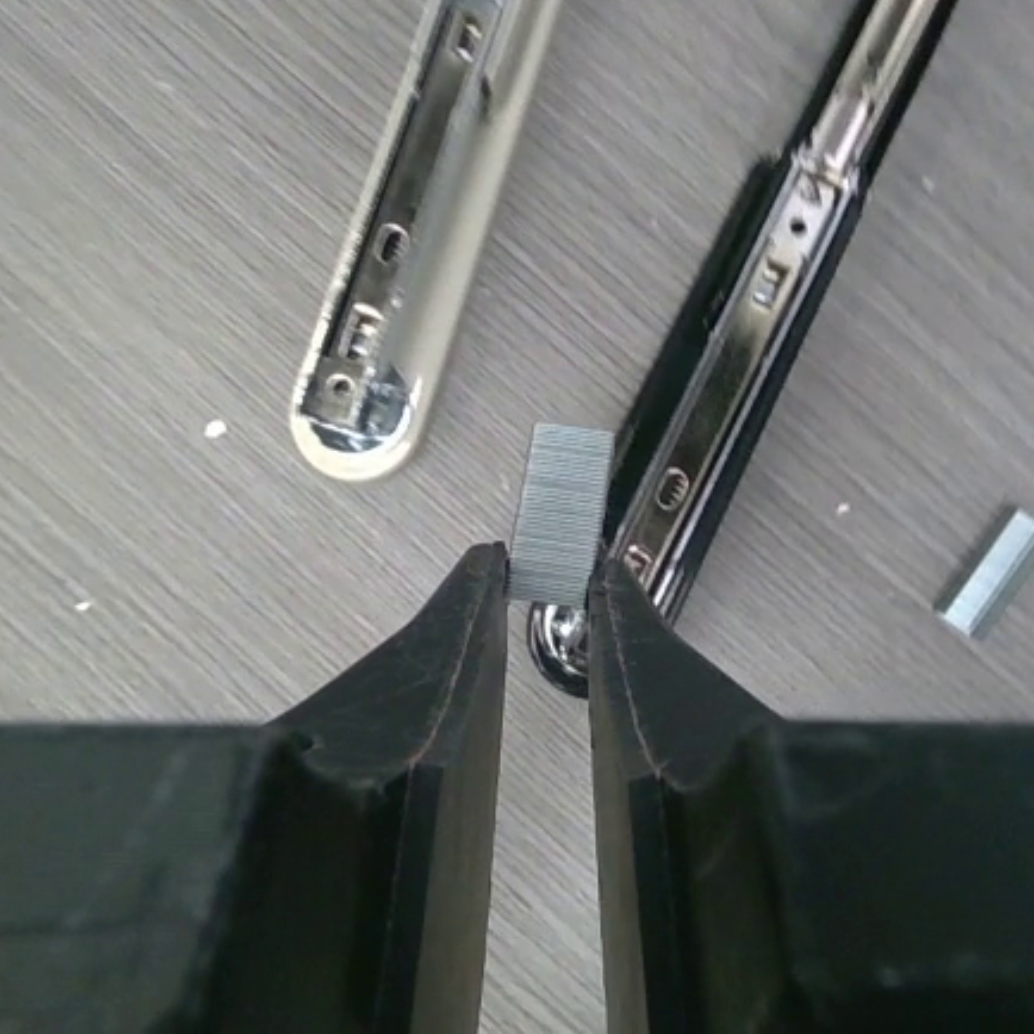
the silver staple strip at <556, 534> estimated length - 3 centimeters
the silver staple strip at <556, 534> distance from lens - 14 centimeters
